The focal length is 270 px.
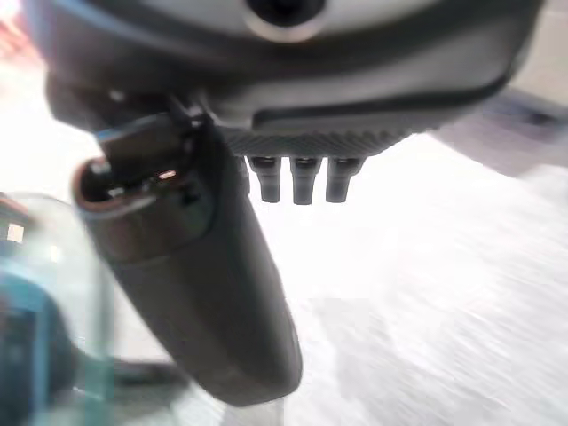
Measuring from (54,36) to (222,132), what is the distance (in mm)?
31

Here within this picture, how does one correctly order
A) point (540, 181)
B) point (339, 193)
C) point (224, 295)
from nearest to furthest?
point (224, 295)
point (339, 193)
point (540, 181)

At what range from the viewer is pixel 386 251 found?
0.506 m

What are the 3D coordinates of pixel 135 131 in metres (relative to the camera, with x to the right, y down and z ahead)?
(-0.029, -0.018, 0.053)

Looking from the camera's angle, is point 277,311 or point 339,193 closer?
point 277,311

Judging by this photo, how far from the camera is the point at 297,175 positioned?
0.509 ft

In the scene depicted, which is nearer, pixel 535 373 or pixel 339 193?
pixel 339 193

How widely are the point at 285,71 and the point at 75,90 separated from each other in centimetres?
3.9

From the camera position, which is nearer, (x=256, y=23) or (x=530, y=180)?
(x=256, y=23)

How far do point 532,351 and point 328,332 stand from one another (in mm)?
274

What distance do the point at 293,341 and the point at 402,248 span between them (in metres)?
0.462

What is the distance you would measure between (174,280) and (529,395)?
0.469 meters

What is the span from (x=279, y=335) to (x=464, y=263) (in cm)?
47.0

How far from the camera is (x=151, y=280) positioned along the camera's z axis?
2.37 inches

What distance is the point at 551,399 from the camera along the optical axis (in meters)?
0.316

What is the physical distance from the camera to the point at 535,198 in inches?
18.39

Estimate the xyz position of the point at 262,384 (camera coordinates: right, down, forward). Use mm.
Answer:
(-6, 50, 82)

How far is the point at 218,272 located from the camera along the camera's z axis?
0.064 meters

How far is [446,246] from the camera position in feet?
1.543

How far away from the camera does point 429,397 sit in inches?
14.24

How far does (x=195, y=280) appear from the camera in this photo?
6.2 cm

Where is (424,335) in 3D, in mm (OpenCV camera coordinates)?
(212, 171, 404)

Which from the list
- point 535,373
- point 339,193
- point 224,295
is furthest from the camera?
point 535,373
